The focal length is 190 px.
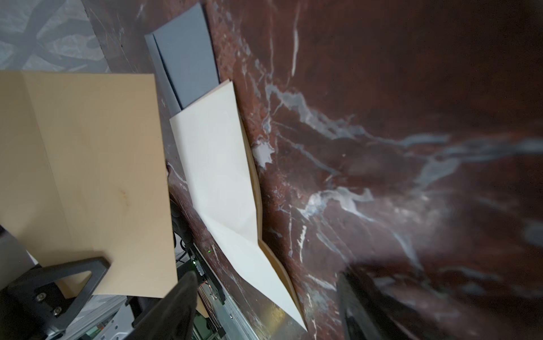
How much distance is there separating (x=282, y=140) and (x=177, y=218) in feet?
1.37

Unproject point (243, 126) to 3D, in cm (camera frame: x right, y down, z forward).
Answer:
(-1.3, -2.5, 11.3)

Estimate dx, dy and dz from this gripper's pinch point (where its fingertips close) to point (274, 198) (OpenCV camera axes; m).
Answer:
(0.005, -0.035, 0.023)

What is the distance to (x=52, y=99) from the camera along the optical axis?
16.6 cm

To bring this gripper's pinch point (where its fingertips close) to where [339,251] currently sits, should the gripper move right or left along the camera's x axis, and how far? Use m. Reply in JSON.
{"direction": "right", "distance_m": 0.035}

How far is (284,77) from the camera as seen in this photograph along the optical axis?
78 mm

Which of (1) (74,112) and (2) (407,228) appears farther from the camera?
(1) (74,112)

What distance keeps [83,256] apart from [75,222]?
0.04 metres

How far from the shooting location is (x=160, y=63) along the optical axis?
17.5 centimetres

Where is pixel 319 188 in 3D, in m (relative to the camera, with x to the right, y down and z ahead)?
(0.024, 0.007, 0.087)

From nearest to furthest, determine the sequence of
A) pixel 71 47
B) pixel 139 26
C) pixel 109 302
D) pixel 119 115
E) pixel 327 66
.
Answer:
1. pixel 327 66
2. pixel 119 115
3. pixel 139 26
4. pixel 71 47
5. pixel 109 302

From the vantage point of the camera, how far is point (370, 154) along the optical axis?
63 millimetres

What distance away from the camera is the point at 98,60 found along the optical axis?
47.3 centimetres

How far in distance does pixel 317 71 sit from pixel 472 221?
2.33 inches

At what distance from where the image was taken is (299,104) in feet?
0.25

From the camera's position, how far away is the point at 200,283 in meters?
0.47

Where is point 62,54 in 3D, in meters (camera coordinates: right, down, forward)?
(-0.462, -0.248, 0.433)

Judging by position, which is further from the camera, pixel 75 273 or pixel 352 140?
pixel 75 273

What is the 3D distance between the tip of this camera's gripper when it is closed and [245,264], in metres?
0.10

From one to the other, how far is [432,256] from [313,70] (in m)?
0.07

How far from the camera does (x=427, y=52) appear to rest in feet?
0.14

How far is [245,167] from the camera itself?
120 millimetres

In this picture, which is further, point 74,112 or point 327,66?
point 74,112

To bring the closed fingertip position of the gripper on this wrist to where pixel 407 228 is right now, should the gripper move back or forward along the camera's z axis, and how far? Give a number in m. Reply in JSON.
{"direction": "back", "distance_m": 0.032}

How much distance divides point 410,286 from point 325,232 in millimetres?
36

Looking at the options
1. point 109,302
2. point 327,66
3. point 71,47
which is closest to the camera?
point 327,66

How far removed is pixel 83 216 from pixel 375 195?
0.26 meters
